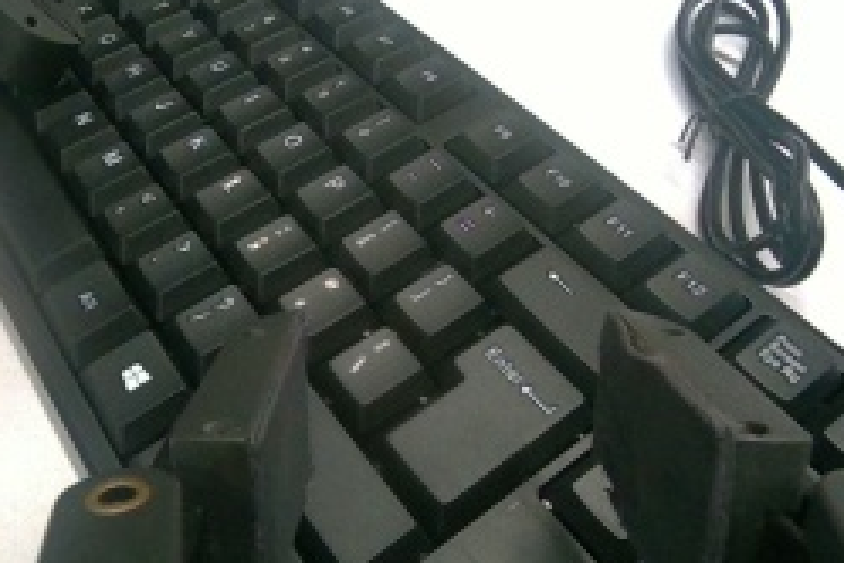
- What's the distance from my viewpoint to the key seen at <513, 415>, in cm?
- The depth is 13.2 cm.
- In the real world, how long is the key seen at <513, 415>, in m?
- 0.036 m, roughly.
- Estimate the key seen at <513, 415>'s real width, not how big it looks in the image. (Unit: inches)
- 0.8 in wide.
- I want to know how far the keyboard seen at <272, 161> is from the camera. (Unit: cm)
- Looks like 17.3 cm.
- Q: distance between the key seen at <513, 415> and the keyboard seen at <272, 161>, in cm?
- I get 8.4 cm.
